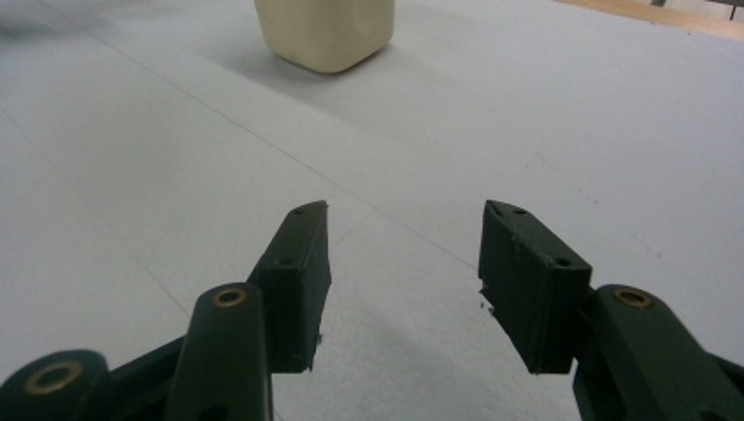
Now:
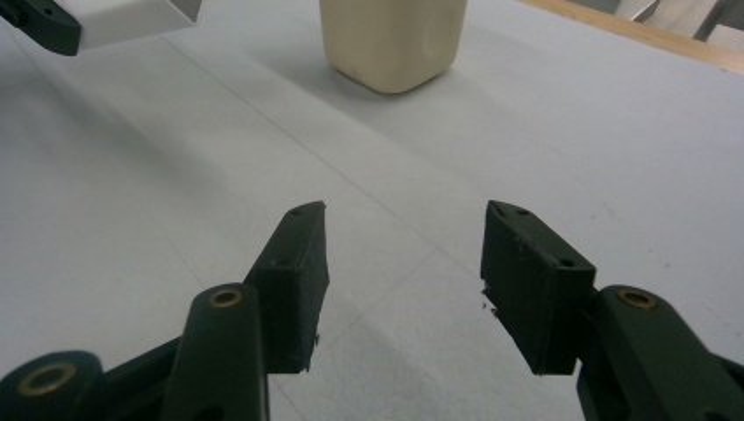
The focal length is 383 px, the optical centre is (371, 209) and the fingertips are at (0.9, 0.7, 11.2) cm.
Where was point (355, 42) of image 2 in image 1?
[289, 25]
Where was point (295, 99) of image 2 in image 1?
[240, 88]
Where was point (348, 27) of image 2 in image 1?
[280, 10]
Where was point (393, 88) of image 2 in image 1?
[333, 67]
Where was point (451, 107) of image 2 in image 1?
[396, 82]
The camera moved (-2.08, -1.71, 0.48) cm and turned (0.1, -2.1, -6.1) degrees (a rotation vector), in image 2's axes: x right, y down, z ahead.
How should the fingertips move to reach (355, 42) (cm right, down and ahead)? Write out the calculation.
Same point in image 1: (289, 25)
Lens distortion: small
Without the rotation = (289, 25) rotated by (-0.1, 2.1, 6.1) degrees = (323, 20)
Shift in x = 323 − 355 = -32 px
Pixels from centre = 323 − 371 = -48 px
Depth = (focal length × move right − pixels from centre × move ahead) ÷ shift = (383 × (-2.08) − (-48) × 0.48) ÷ (-32) = (-796.64 − (-23.04)) ÷ (-32) = -773.6 ÷ (-32) = 24.2 cm
Right of the camera = (x − centre x) × depth ÷ focal length = (355 − 371) × 24.2 ÷ 383 = -1.0 cm
Down from the camera = (y − centre y) × depth ÷ focal length = (42 − 209) × 24.2 ÷ 383 = -10.6 cm
From the fingertips = (right, down, depth) − fingertips = (-1.0, -10.6, 24.2) − (0.9, 0.7, 11.2) = (-1.9, -11.3, 13.0) cm
Between the fingers? no
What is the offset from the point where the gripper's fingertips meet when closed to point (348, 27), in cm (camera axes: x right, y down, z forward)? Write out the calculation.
Same point in image 1: (280, 10)
Lens distortion: small
Without the rotation = (280, 10) rotated by (-0.1, 2.1, 6.1) degrees = (316, 4)
Shift in x = 316 − 348 = -32 px
Pixels from centre = 316 − 371 = -55 px
Depth = (focal length × move right − pixels from centre × move ahead) ÷ shift = (383 × (-2.08) − (-55) × 0.48) ÷ (-32) = (-796.64 − (-26.4)) ÷ (-32) = -770.24 ÷ (-32) = 24.1 cm
Right of the camera ≈ -1.5 cm
Down from the camera ≈ -11.6 cm
From the fingertips = (right, down, depth) − fingertips = (-1.5, -11.6, 24.1) − (0.9, 0.7, 11.2) = (-2.4, -12.3, 12.9) cm
Between the fingers? no
